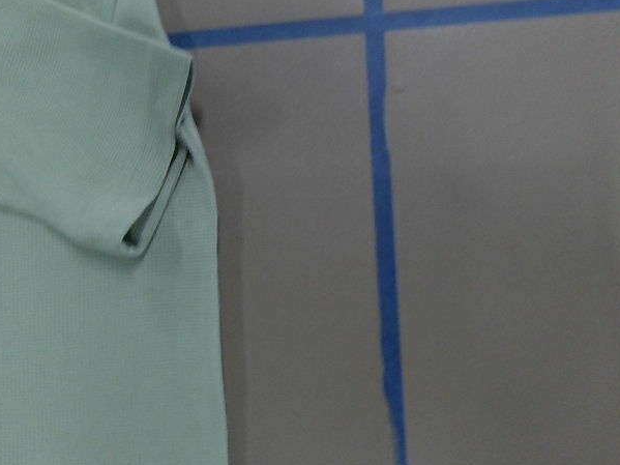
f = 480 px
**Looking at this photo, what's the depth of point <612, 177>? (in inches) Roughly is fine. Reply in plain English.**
Along the camera's viewing axis, point <612, 177> is 9 inches out.

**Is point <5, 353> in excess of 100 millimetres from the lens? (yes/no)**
Yes.

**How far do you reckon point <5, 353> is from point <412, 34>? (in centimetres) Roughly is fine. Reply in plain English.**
The real-world distance between point <5, 353> and point <412, 34> is approximately 28 centimetres.

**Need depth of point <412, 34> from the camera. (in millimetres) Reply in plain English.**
Along the camera's viewing axis, point <412, 34> is 247 millimetres out.

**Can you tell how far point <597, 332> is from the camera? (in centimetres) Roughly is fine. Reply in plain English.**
Relative to the camera, point <597, 332> sits at a depth of 23 centimetres.

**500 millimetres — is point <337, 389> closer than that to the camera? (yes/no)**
Yes.

